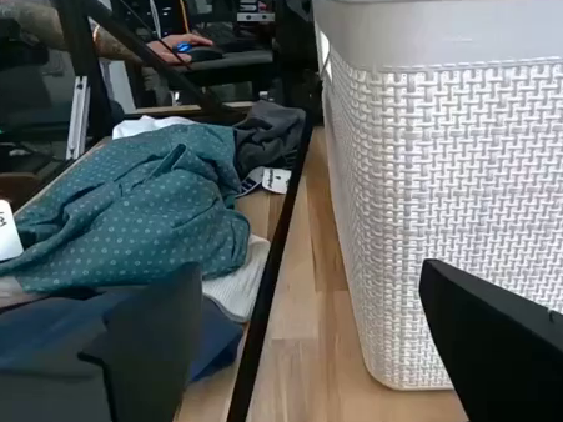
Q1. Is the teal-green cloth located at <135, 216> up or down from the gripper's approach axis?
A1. It's down.

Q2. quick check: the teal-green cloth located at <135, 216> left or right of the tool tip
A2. Hmm, left.

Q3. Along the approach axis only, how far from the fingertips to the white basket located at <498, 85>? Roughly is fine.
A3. 0.05 m or so.

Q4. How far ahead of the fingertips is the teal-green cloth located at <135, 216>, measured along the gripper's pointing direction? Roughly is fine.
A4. About 0.17 m.

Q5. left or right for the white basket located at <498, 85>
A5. Should be right.

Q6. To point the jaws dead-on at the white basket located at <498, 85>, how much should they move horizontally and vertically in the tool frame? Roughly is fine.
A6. You'd move 0.07 m right and 0.05 m up.

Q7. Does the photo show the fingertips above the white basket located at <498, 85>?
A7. No.

